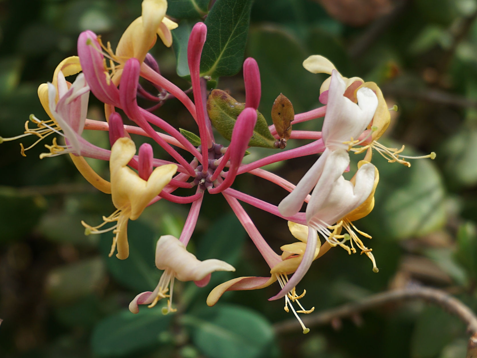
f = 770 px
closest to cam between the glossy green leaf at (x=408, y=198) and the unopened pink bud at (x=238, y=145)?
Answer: Pretty sure it's the unopened pink bud.
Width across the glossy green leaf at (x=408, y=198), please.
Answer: Around 2.4 cm, I'd say.
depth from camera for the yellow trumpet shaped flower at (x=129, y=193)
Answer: About 15.2 cm from the camera.
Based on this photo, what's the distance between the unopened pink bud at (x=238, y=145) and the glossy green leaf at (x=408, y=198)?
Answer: My estimate is 12.5 cm.
